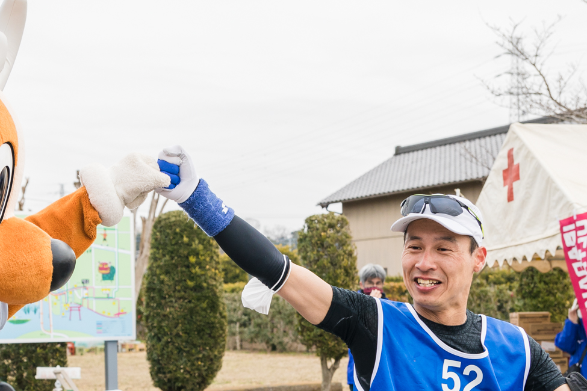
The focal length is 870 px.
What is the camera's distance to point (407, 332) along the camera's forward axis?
2618 millimetres

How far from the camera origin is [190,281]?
11.2 metres

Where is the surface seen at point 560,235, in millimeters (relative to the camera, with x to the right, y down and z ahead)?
(2385, 365, 7927)

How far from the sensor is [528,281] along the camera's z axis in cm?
1339

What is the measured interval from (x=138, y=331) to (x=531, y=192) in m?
22.6

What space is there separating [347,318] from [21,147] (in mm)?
1073

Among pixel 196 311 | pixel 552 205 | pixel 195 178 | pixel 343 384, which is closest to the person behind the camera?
pixel 195 178

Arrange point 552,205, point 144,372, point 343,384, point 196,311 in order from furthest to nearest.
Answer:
point 144,372 > point 343,384 > point 196,311 > point 552,205

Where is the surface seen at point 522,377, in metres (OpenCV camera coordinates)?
(0.70, 0.56, 2.68)

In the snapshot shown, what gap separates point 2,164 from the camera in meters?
2.36

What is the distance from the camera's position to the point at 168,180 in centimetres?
245

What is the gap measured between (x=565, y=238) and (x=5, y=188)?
241 inches

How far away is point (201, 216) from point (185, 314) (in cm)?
885

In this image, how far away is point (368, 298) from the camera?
264cm

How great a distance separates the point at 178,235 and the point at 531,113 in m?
6.33

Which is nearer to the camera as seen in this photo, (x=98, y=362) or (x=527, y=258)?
(x=527, y=258)

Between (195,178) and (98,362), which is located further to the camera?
(98,362)

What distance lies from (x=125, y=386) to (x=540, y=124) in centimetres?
1125

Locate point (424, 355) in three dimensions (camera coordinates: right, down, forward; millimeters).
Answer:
(389, 475, 2584)

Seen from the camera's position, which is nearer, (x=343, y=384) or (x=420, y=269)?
(x=420, y=269)

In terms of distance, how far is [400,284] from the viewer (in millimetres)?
23980

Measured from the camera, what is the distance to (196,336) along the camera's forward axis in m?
11.2

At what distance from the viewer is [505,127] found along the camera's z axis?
31557 mm
